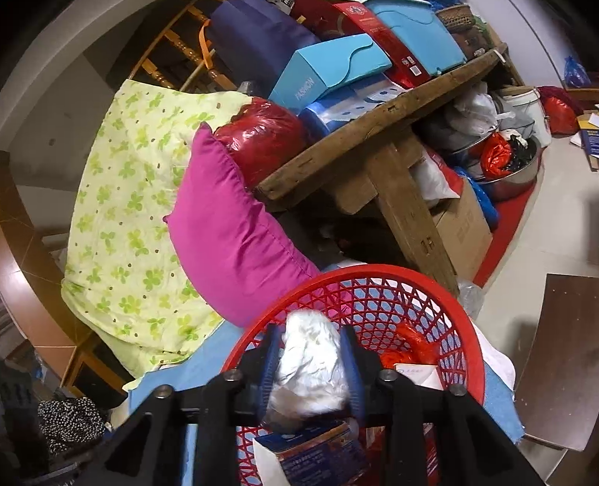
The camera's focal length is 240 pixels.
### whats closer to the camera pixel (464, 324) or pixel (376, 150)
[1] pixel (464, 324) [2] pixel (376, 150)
[1]

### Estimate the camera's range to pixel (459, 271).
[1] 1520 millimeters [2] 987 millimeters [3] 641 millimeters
[3]

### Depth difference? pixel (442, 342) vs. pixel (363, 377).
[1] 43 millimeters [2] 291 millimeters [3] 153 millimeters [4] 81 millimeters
[4]

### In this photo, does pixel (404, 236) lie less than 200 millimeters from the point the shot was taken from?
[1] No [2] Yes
[1]

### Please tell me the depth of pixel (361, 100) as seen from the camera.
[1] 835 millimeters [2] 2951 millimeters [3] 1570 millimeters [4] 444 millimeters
[4]

